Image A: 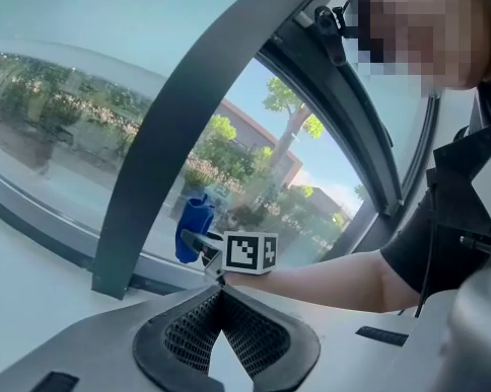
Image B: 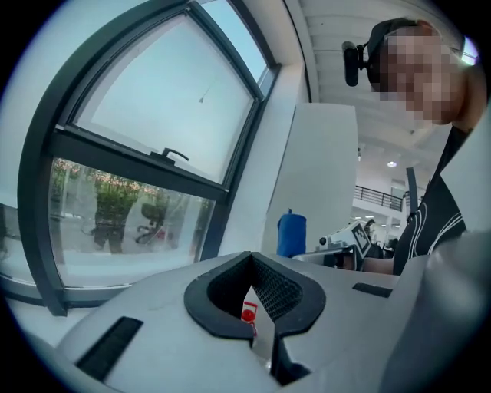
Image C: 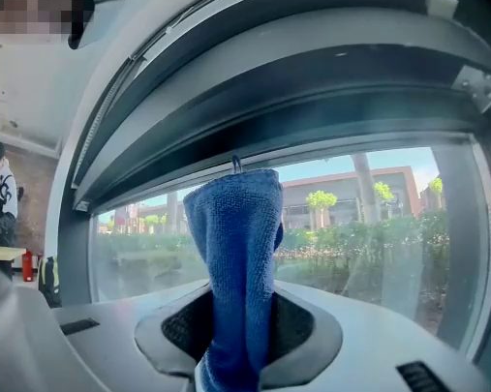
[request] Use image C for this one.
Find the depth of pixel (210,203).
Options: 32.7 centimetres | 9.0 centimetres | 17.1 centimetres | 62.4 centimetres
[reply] 9.0 centimetres
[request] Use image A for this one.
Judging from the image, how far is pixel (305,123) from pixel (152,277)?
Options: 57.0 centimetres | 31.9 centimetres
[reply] 57.0 centimetres
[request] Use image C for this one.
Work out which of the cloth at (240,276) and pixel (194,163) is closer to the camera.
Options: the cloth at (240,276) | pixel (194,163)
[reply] the cloth at (240,276)
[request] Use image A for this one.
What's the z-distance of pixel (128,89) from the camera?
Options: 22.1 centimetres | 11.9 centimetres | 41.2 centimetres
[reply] 22.1 centimetres
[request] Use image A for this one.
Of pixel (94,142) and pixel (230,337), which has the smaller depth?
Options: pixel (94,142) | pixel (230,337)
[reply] pixel (230,337)
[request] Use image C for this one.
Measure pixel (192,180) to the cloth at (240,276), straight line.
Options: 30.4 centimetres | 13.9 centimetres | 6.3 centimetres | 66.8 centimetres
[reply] 13.9 centimetres
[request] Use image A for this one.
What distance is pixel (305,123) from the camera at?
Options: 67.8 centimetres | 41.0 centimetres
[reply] 41.0 centimetres
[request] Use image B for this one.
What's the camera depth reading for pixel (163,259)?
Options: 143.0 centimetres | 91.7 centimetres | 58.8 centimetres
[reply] 58.8 centimetres
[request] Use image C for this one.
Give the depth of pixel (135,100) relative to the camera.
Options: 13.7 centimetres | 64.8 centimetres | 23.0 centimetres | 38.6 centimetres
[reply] 13.7 centimetres
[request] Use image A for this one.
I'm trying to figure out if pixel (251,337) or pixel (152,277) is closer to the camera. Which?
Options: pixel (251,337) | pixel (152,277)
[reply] pixel (251,337)
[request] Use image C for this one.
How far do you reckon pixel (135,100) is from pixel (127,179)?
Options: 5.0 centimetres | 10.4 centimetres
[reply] 10.4 centimetres
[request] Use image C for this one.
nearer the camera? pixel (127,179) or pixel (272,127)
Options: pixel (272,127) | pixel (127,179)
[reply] pixel (272,127)
